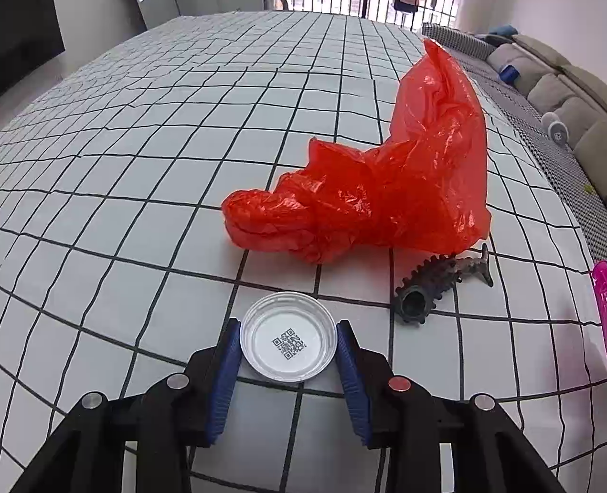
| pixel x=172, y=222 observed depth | 163 mm. |
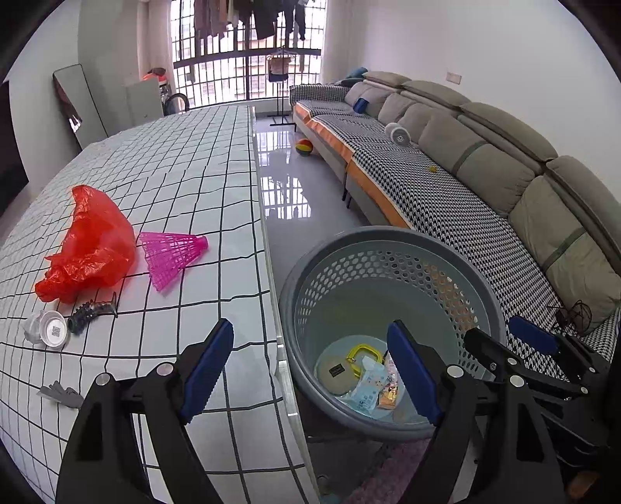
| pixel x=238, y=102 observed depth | 3002 mm. |
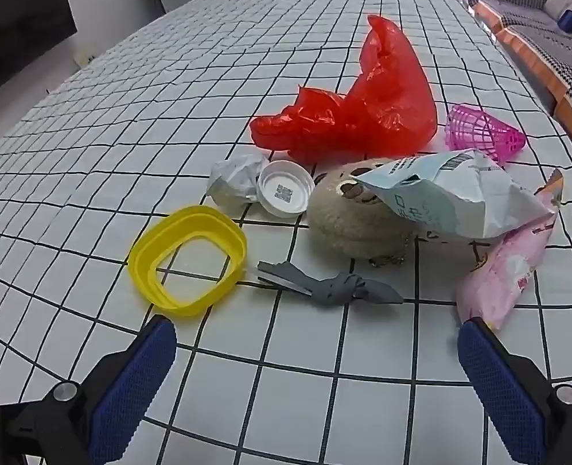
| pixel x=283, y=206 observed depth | 238 mm. |
